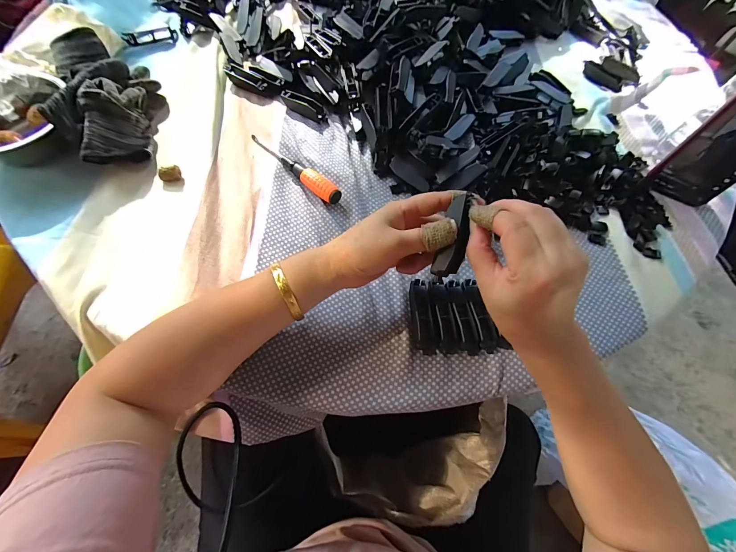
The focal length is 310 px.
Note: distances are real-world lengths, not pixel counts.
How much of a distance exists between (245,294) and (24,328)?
1.399 m

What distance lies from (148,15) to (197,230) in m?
0.474

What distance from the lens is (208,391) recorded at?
0.271m

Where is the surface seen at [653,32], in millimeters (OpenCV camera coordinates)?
(538, -458, 590)

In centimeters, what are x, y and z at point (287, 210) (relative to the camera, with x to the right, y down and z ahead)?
(-9.7, -7.9, 37.6)

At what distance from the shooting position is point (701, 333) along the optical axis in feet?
4.059

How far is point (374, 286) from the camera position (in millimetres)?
337

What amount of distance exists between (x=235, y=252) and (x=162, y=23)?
476mm

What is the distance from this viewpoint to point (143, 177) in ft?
1.301

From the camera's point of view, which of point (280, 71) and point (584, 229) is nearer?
point (584, 229)

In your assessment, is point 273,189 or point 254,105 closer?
point 273,189

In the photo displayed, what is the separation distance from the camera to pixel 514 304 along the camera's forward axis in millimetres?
215

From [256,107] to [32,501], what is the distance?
458 millimetres

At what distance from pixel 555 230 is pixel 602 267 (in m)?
0.216

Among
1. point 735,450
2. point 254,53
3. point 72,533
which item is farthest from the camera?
point 735,450

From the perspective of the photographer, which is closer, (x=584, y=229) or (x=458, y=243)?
(x=458, y=243)

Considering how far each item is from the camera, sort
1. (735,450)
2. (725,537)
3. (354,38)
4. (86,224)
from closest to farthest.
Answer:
1. (86,224)
2. (354,38)
3. (725,537)
4. (735,450)

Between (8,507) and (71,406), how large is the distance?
2.54 inches

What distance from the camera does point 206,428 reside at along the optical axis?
339 millimetres

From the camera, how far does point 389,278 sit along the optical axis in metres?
0.343

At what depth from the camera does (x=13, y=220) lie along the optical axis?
36.0 centimetres

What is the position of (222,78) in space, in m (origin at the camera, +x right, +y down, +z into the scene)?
(-0.214, -0.290, 0.460)

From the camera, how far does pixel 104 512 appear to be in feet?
0.587
